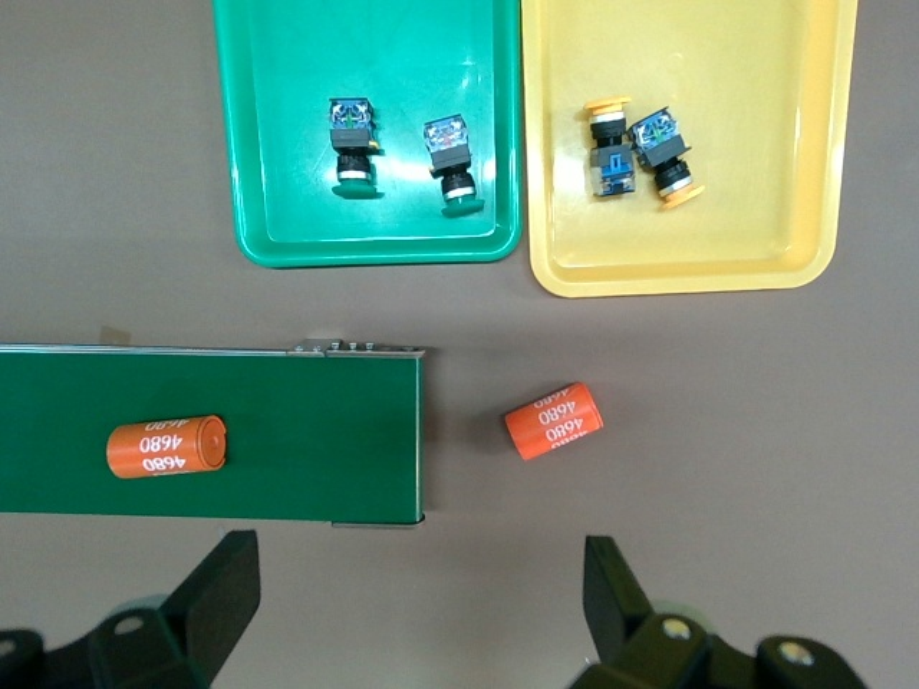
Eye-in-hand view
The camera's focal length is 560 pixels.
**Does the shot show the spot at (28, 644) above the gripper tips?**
no

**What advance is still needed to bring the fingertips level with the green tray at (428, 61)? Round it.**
35 cm

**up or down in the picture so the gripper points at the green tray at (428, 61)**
up

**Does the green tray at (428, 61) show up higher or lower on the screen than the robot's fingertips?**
higher

